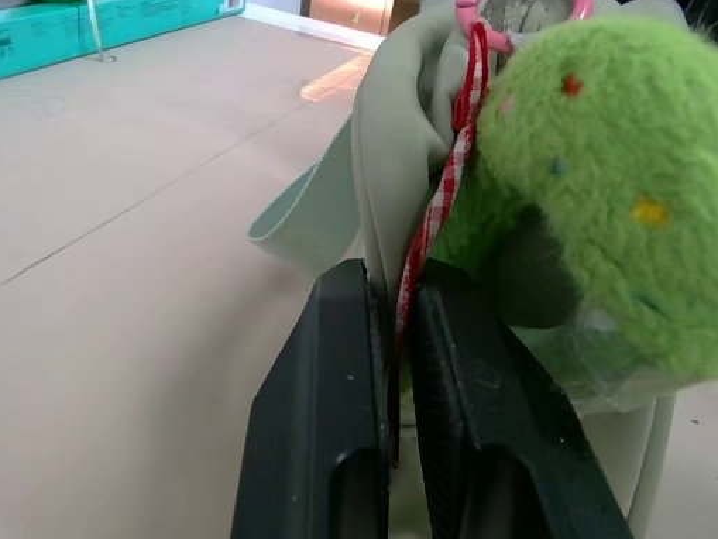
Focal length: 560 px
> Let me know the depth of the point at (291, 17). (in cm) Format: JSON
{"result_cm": 75.8}
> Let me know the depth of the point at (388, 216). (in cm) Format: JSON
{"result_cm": 8.3}
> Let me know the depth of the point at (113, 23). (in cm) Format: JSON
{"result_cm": 52.4}
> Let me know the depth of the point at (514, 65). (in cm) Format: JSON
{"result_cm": 7.8}
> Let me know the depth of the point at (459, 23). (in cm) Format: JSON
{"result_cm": 9.7}
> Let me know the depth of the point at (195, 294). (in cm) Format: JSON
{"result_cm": 26.9}
